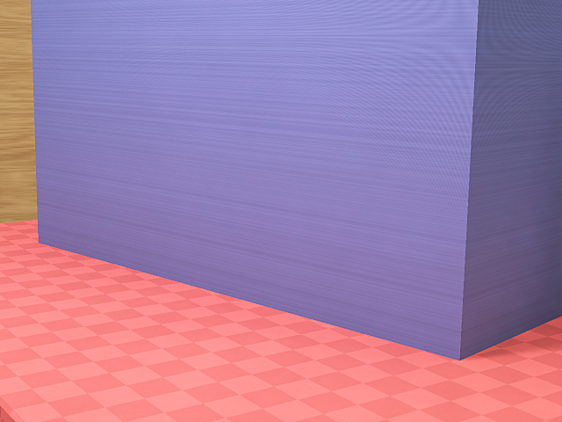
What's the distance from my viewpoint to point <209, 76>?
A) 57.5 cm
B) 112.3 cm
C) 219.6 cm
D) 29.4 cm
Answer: A
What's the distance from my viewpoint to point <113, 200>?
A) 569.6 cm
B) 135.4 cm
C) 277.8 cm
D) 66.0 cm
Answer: D
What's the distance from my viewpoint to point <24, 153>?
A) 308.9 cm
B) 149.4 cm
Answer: A
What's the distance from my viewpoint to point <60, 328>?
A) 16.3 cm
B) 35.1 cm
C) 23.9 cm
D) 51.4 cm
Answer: D
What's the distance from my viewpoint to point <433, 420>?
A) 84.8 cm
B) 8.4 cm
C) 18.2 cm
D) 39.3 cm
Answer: D
